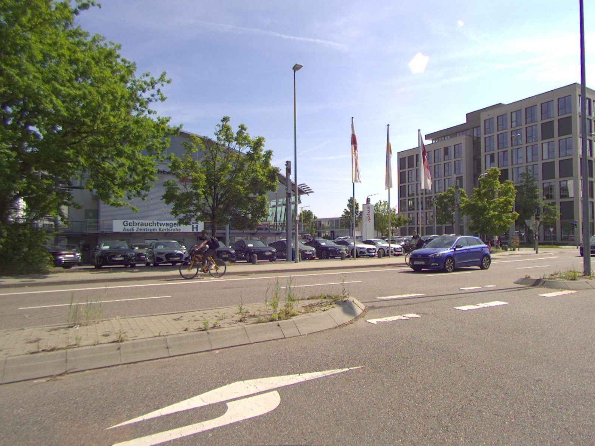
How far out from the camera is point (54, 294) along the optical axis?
9.12m

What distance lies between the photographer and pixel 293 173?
64.4ft

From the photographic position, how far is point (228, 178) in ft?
67.1

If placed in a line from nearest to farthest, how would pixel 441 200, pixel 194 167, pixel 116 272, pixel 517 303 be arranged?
pixel 517 303
pixel 116 272
pixel 194 167
pixel 441 200

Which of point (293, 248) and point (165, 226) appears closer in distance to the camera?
point (293, 248)

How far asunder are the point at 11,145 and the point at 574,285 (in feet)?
62.9

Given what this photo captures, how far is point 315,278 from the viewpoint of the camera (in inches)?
468

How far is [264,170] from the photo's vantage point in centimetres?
1857

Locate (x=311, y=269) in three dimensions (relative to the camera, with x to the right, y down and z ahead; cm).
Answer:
(62, 194, 1590)

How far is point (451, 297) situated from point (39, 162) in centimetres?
1651

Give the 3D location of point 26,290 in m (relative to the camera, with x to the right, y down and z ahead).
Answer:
(-7.42, 1.76, 9.92)

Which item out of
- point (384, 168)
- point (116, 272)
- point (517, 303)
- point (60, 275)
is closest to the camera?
point (517, 303)

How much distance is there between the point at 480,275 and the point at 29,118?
1918cm

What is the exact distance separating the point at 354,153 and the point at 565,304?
17067 mm

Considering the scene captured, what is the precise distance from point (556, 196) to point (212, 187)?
2668 inches

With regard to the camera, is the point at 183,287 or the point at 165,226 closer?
the point at 183,287

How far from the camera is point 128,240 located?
33212mm

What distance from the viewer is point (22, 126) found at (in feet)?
53.1

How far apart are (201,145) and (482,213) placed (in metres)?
22.7

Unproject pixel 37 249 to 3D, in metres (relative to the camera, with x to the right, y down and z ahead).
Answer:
(-10.64, 1.03, 14.82)

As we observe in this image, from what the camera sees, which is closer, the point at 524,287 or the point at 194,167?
the point at 524,287

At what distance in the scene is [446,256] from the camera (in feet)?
49.2

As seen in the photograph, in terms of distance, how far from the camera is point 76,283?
451 inches
